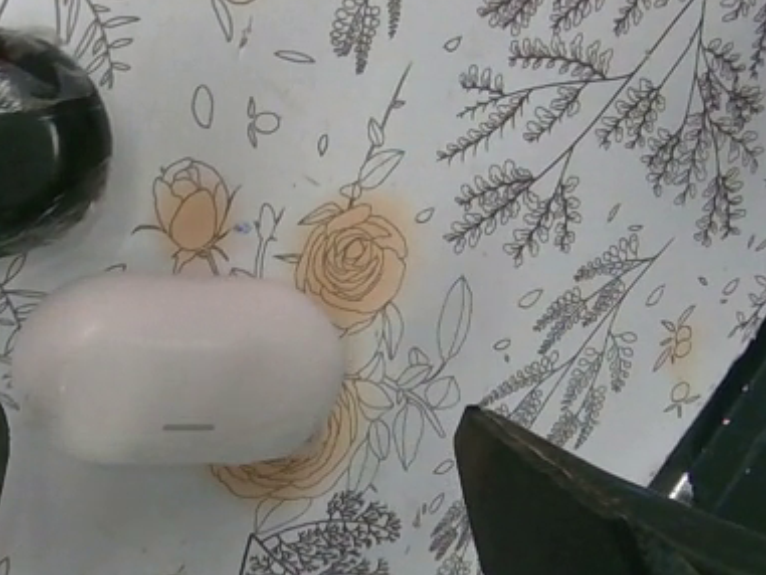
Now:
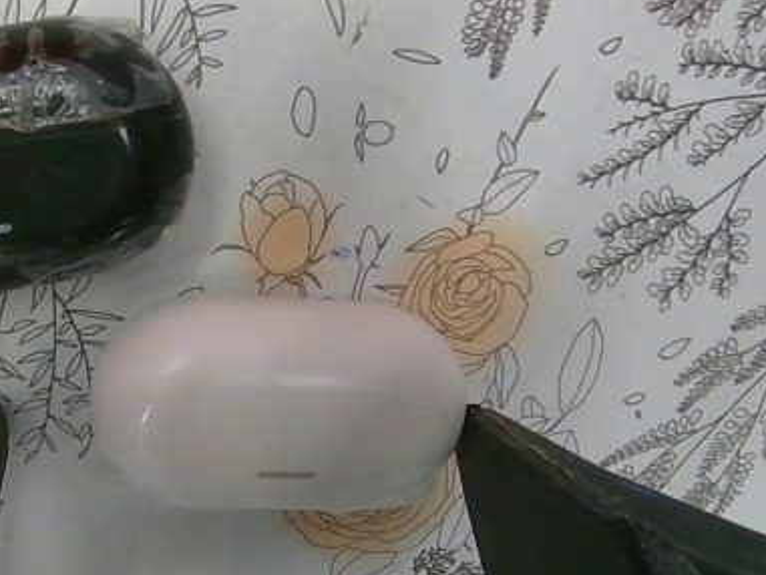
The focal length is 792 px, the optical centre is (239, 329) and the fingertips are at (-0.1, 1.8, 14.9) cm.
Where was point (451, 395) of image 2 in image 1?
[346, 350]
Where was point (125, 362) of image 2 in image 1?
[55, 334]
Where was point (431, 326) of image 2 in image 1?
[325, 290]
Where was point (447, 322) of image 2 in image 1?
[338, 285]
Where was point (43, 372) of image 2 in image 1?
out of view
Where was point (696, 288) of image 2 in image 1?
[542, 245]
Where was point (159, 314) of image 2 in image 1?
[85, 290]
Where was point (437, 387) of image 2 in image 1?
[333, 344]
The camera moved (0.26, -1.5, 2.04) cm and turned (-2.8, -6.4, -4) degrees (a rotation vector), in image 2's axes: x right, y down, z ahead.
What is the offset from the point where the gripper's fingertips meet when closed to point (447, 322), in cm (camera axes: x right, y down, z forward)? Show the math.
In image 1: (338, 285)
Lens distortion: small
Corrected for the turn = (338, 285) rotated by (2.8, 6.4, 4) degrees = (434, 255)
Disparity in y = 255 - 322 = -67 px
Pixels from centre = 255 - 329 = -74 px
Depth = (focal length · move down - pixels from centre · move ahead) / disparity = (792 · (-1.5) - (-74) · 2.04) / (-67) = (-1188 - (-150.96)) / (-67) = -1037.04 / (-67) = 15.5 cm
Right of the camera = (x - centre x) · depth / focal length = (447 - 239) · 15.5 / 792 = 4.1 cm
Down from the camera = (y - centre y) · depth / focal length = (322 - 329) · 15.5 / 792 = -0.1 cm
From the fingertips = (right, down, depth) - fingertips = (4.1, -0.1, 15.5) - (-0.1, 1.8, 14.9) = (4.2, -1.9, 0.6) cm
Between the fingers? no
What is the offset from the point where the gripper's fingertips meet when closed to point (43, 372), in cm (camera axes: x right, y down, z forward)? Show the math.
In image 1: out of view, so can't triangulate
Estimated depth ≈ 15.0 cm
Right of the camera = (x - centre x) · depth / focal length = (43 - 239) · 15.0 / 792 = -3.7 cm
Down from the camera = (y - centre y) · depth / focal length = (372 - 329) · 15.0 / 792 = 0.8 cm
From the fingertips = (right, down, depth) - fingertips = (-3.7, 0.8, 15.0) - (-0.1, 1.8, 14.9) = (-3.6, -1.0, 0.1) cm
Between the fingers? maybe
